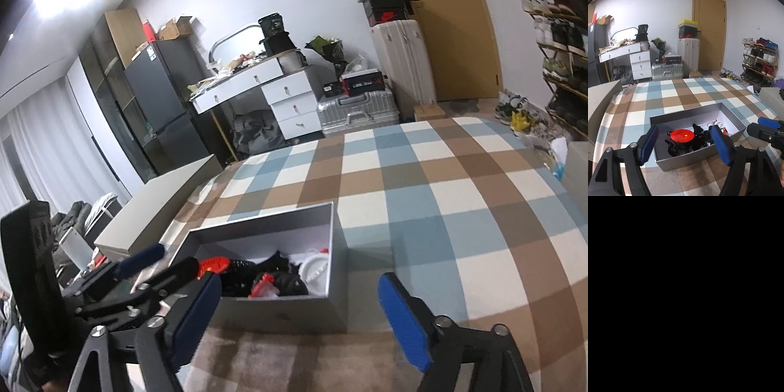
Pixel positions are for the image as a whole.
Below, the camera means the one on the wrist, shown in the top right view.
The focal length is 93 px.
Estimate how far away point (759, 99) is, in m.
0.382
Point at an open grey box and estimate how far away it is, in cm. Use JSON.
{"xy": [697, 157], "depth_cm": 13.7}
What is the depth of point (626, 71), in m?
1.472
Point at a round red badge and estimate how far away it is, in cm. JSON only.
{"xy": [682, 135], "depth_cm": 15.5}
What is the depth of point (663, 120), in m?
0.193
